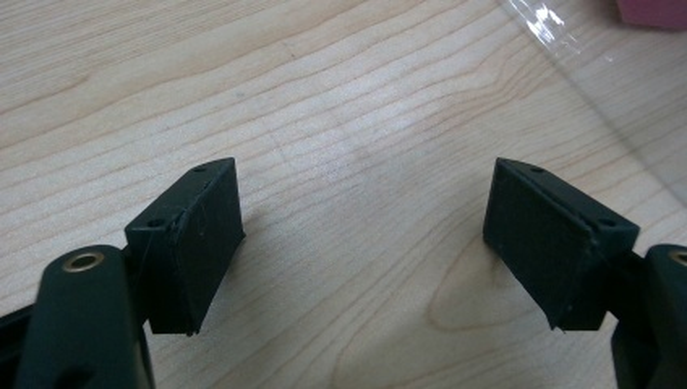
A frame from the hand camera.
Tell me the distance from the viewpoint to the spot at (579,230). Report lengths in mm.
About 61 mm from the camera.

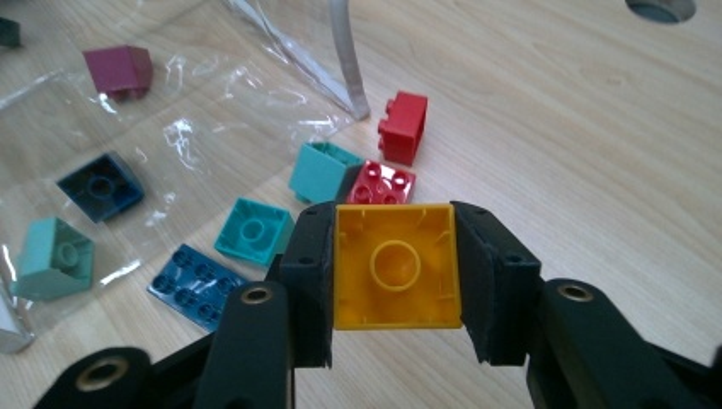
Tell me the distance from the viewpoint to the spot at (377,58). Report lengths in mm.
About 280 mm from the camera.

